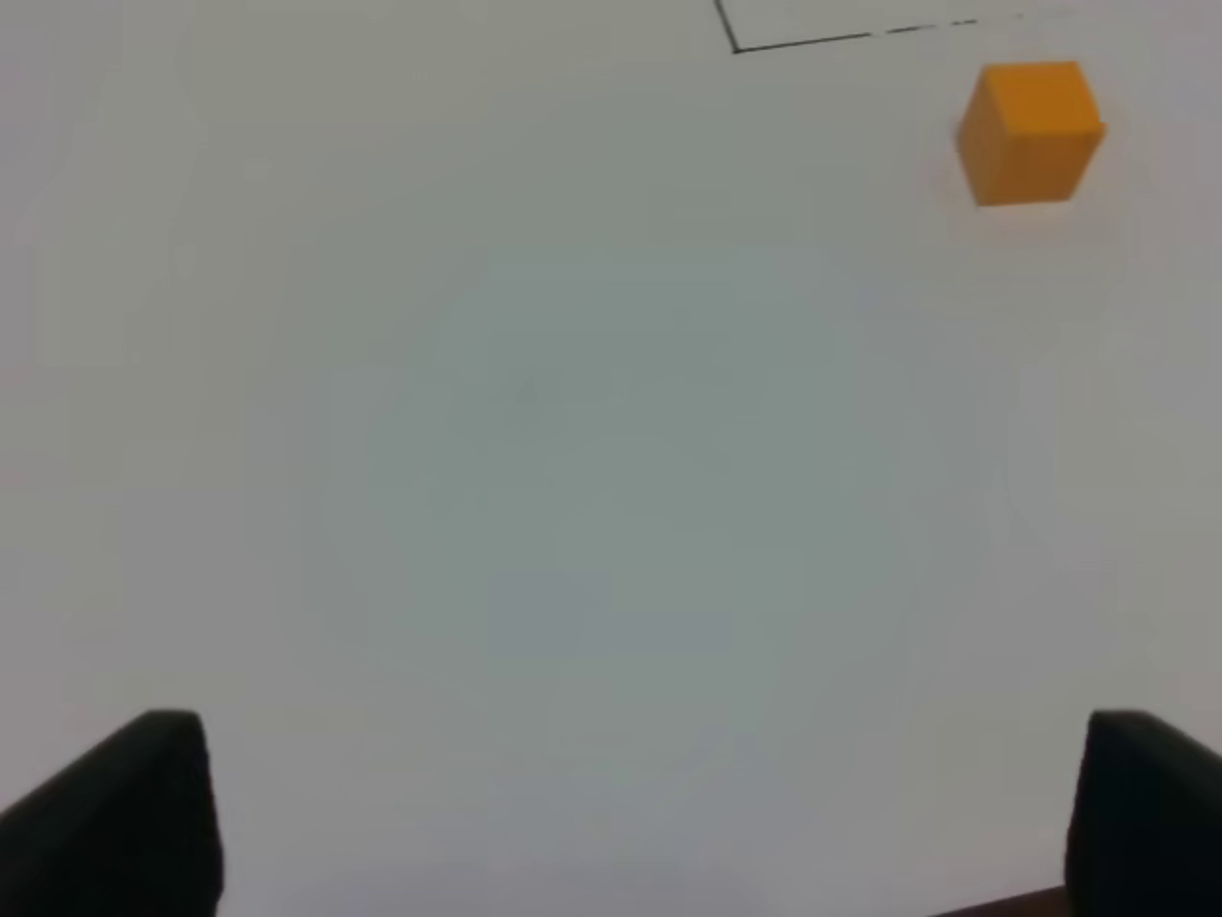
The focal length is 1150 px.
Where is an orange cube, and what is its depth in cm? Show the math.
Location: (1030, 130)
Opposite edges: (958, 136), (1101, 130)
Size in the image = √((1101 − 958)² + (136 − 130)²) = 143 px
Real size ≈ 5.5 cm
Depth = focal length × real size ÷ size in the image = 1150 × 5.5 ÷ 143 = 44.2 cm
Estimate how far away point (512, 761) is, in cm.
32.3
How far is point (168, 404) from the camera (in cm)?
38.9
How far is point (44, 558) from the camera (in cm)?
35.5
